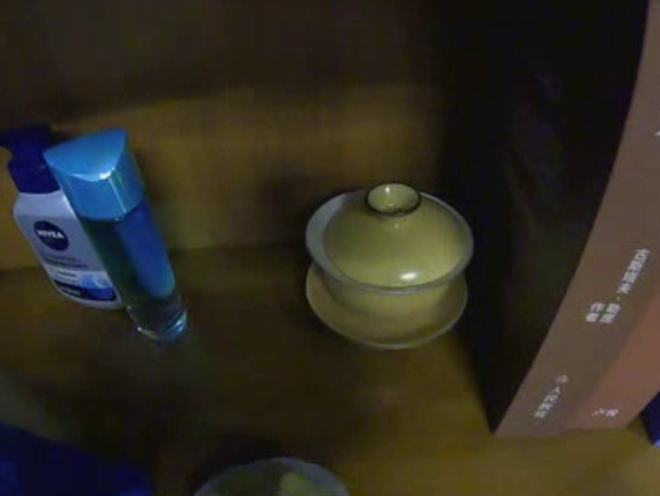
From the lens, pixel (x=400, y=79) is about 0.27 meters away.
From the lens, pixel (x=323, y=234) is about 0.27 meters away.
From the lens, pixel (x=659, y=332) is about 0.17 meters away.
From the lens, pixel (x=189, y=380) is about 0.26 meters away.
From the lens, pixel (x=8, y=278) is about 0.34 meters away.
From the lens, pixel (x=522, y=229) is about 0.20 meters away.
